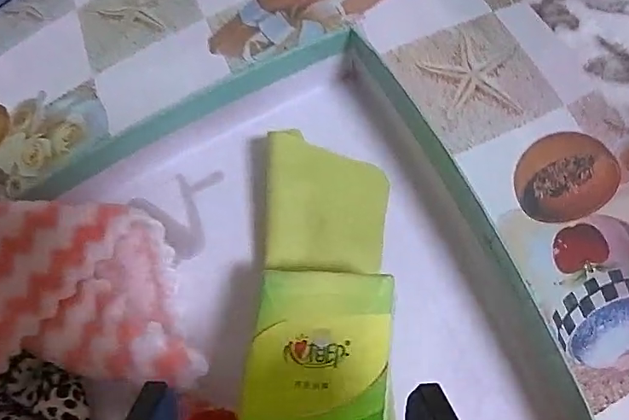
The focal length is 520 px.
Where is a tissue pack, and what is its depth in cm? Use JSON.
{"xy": [320, 367], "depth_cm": 16.1}
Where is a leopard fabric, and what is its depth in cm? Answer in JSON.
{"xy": [35, 414], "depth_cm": 18.3}
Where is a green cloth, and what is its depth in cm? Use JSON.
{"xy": [320, 201], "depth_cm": 20.3}
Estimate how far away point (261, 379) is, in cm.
16.5
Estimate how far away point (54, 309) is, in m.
0.185
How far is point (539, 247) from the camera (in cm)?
19.6
